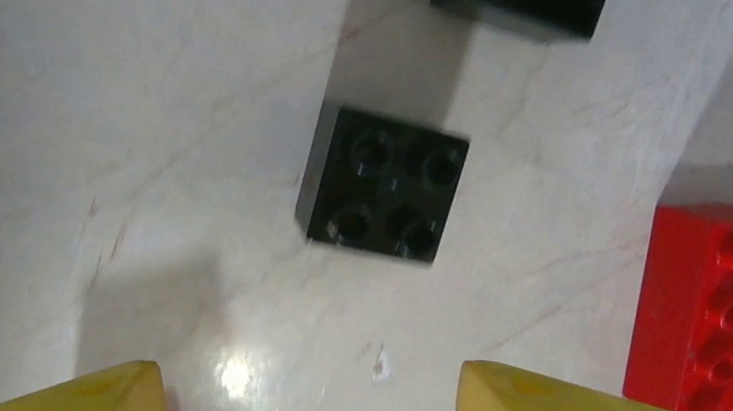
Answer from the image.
Ignoring sideways offset, the black lego is ahead of the fingertips along the gripper's pointing direction by 3.7 cm.
In this camera frame, the fingers aim at the black lego once they move up.
To grasp the black lego, the jaws have to slide right.
